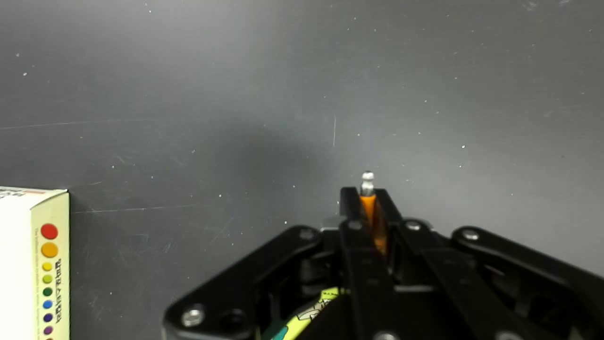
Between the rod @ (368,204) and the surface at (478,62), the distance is 18.1 cm.
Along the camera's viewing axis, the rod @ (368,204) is 15.9 cm out.
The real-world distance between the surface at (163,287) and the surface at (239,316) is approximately 22.8 cm.
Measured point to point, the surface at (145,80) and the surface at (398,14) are 19.1 cm apart.
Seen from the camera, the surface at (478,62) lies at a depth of 26.8 cm.
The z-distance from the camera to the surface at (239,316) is 8.7 cm.
